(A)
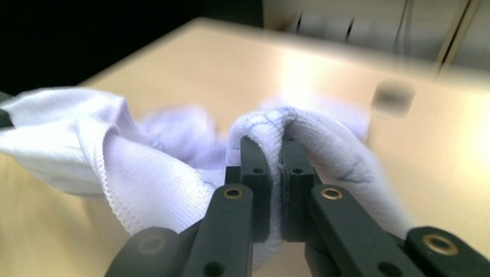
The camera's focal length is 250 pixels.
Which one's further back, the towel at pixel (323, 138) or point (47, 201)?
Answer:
point (47, 201)
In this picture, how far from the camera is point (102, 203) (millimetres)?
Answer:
325 mm
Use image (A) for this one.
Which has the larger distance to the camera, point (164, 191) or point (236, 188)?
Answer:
point (164, 191)
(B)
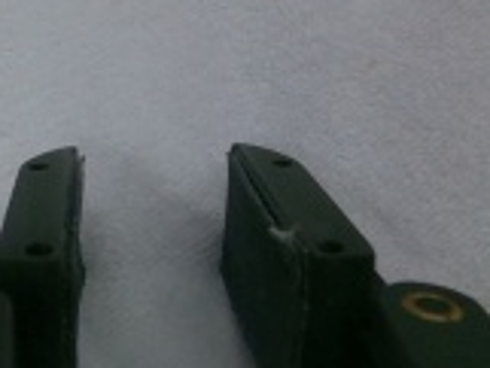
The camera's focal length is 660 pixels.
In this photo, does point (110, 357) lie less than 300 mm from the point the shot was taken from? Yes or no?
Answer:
yes
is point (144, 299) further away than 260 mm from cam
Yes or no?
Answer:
no
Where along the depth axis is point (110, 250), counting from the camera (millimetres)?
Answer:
140 mm
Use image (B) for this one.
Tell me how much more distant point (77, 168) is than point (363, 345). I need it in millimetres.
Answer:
26 mm
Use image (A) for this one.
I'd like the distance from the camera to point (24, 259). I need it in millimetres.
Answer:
291 mm
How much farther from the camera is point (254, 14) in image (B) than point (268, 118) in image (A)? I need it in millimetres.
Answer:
40 mm
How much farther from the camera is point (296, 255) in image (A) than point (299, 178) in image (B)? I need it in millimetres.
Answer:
140 mm
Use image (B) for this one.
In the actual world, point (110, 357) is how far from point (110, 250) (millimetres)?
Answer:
22 mm
